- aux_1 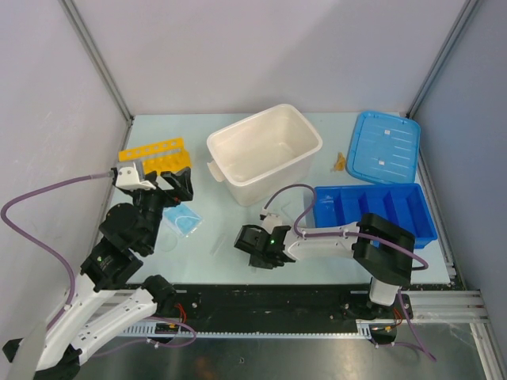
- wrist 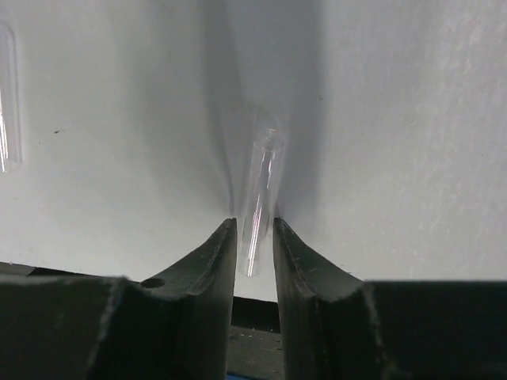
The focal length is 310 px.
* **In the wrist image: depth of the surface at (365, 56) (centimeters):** 10.7
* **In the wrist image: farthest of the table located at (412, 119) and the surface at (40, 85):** surface at (40, 85)
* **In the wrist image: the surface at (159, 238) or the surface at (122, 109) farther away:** surface at (159, 238)
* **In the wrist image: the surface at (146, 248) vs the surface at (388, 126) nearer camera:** surface at (388, 126)
